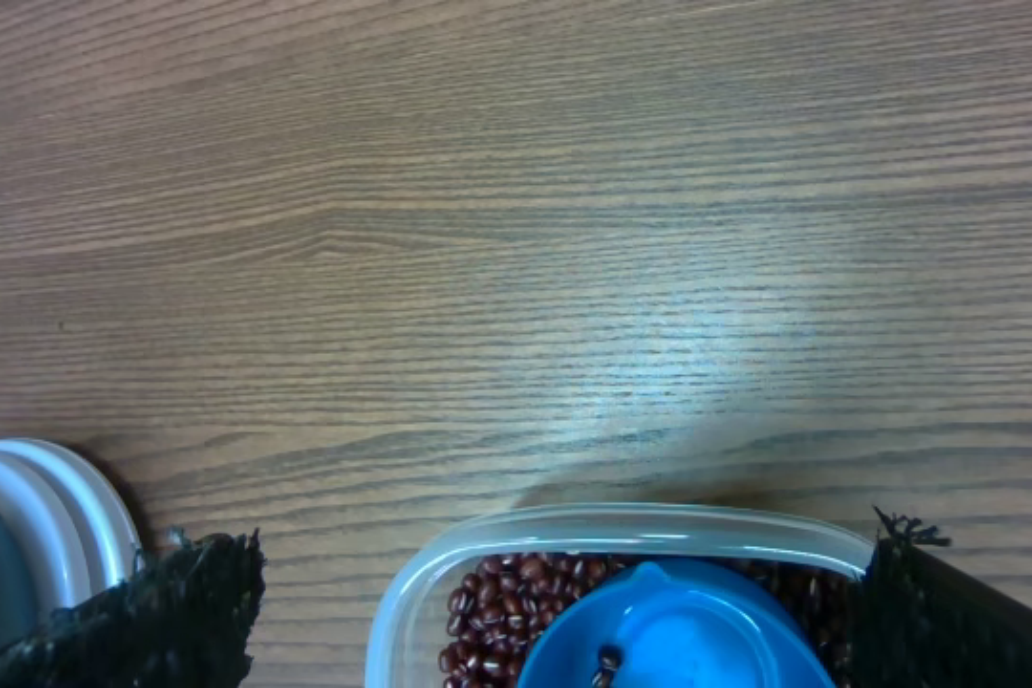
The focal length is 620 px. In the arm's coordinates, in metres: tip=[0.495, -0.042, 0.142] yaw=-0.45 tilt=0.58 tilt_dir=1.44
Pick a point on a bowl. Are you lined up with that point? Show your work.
Bowl: at (620, 528)
Spot straight below the gripper: (625, 502)
Offset right in the picture ≈ -0.001 m
Offset up in the picture ≈ -0.006 m
Picture right, in the arm's axes = (cos(yaw), sin(yaw)) = (cos(-0.45), sin(-0.45)) = (0.900, -0.435)
Picture up, in the arm's axes = (-sin(yaw), cos(yaw)) = (0.435, 0.900)
Move = offset right · picture right + offset up · picture up = -0.001 · (0.900, -0.435) + (-0.006) · (0.435, 0.900) = (-0.004, -0.005) m
Goal = tip + move = (0.495, -0.042) + (-0.004, -0.005) = (0.491, -0.047) m
Distance to move = √((-0.004)² + (-0.005)²) = 0.006 m
Lined up (within 0.02 m)? 0.006 < 0.02, so yes
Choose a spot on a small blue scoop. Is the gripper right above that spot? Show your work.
Small blue scoop: at (706, 633)
Spot straight below the gripper: (625, 502)
Offset right in the picture ≈ 0.021 m
Offset up in the picture ≈ -0.034 m
Picture right, in the arm's axes = (cos(yaw), sin(yaw)) = (cos(-0.45), sin(-0.45)) = (0.900, -0.435)
Picture up, in the arm's axes = (-sin(yaw), cos(yaw)) = (0.435, 0.900)
Move = offset right · picture right + offset up · picture up = 0.021 · (0.900, -0.435) + (-0.034) · (0.435, 0.900) = (0.004, -0.040) m
Goal = tip + move = (0.495, -0.042) + (0.004, -0.040) = (0.499, -0.082) m
Distance to move = √(0.004² + (-0.040)²) = 0.040 m
Lined up (within 0.02 m)? 0.040 ≥ 0.02, so no
